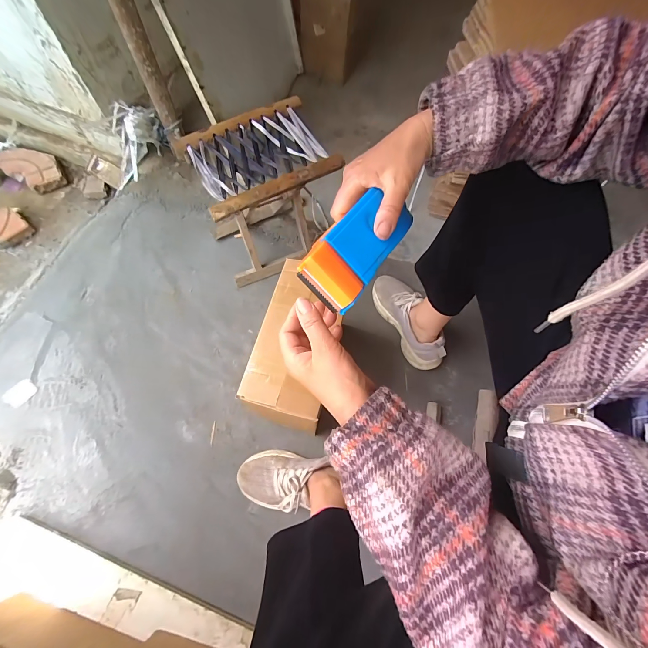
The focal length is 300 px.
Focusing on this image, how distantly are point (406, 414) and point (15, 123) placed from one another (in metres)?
1.42

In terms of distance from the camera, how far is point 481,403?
0.49 m

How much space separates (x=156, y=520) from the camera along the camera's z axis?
22.79 inches

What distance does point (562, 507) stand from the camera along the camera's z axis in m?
0.21

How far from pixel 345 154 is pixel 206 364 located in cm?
84.3

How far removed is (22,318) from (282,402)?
72.3 centimetres

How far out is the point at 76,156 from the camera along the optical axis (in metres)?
0.94

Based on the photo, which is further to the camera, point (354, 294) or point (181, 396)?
point (181, 396)

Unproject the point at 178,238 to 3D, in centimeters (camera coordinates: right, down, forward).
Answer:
(-39.4, -23.2, 82.7)

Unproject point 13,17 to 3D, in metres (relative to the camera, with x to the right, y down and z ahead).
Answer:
(-0.652, -0.644, 0.640)

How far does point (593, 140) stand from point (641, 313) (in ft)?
0.62

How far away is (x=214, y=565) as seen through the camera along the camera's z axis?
55.0 centimetres

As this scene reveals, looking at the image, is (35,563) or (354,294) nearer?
(354,294)

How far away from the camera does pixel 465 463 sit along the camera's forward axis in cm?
25.0

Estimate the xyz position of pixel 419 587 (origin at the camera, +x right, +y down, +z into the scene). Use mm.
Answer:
(69, 191, 221)

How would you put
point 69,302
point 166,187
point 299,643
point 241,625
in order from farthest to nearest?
point 166,187 → point 69,302 → point 241,625 → point 299,643

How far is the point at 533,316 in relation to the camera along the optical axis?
1.747ft

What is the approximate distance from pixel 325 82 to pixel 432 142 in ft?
3.55

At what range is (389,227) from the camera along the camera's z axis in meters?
0.29

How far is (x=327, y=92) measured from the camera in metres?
1.15

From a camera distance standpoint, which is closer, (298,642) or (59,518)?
(298,642)

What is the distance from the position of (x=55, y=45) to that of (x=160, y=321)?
0.63 meters

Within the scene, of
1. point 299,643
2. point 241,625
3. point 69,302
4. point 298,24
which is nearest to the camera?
point 299,643
